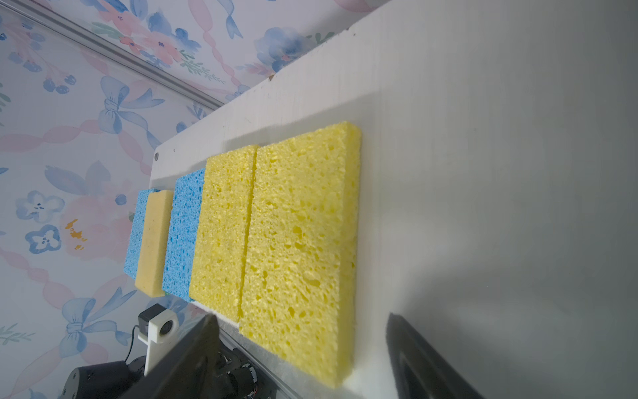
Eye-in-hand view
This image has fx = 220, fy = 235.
Tell me whether the bright yellow sponge at pixel (149, 276) sits left of the fingers. True or false?

true

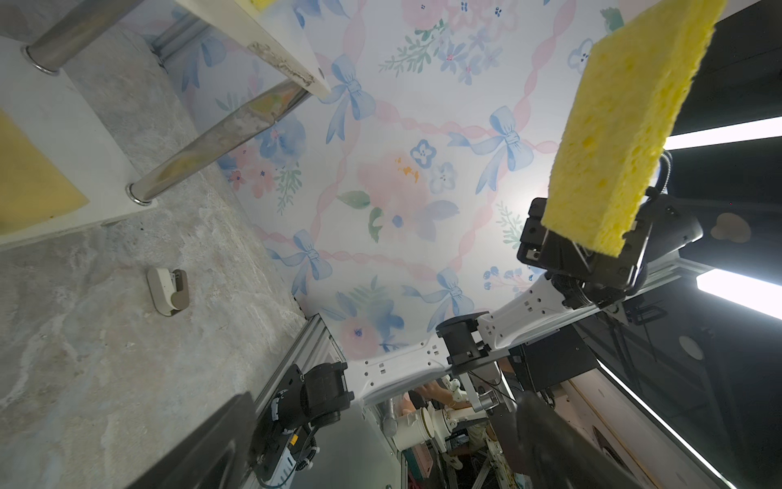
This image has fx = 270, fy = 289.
Tell me whether the mustard-yellow rectangular foam sponge at pixel (642, 65) sits left of the fingers. True or false?

false

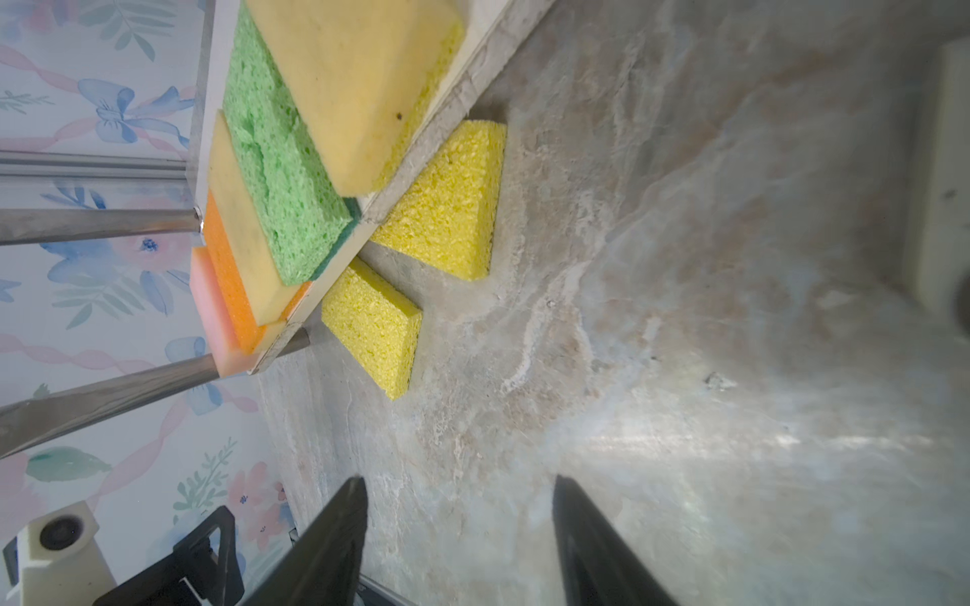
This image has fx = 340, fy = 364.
Tell me whether the pink sponge at pixel (234, 362) sits left of the fingers. True or false?

true

